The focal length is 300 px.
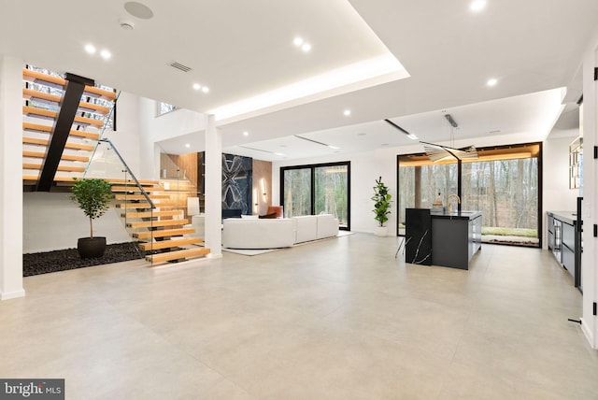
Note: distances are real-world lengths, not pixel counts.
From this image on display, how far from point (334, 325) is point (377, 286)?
148 centimetres

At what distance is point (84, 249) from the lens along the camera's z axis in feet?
19.4

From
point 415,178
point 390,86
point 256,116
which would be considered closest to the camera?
point 390,86

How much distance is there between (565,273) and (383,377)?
15.8 feet

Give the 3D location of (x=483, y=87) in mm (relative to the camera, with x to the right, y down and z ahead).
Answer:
(2504, -1528, 4051)

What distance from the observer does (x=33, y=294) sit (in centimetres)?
383

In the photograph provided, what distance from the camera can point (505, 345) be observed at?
252cm

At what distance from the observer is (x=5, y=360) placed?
2.25 m

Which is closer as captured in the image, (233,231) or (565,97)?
(565,97)

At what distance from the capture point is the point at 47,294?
3.83 meters

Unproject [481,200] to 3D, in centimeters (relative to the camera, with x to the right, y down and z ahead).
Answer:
(522, 1, 853)

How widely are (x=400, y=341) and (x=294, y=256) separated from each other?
3.88m

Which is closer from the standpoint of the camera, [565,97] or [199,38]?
[199,38]

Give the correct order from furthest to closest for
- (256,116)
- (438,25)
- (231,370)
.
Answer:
(256,116) → (438,25) → (231,370)

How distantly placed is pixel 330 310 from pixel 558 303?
2.74 meters

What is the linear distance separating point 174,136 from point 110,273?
4.17m

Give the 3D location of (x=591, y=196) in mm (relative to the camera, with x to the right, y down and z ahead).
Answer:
(2570, -29, 2619)

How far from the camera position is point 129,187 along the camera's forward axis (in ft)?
21.9

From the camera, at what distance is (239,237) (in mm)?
7109

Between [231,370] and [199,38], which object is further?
[199,38]

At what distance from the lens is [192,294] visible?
3.82m

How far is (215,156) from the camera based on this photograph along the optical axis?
6426mm

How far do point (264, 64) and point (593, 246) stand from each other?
4.03m
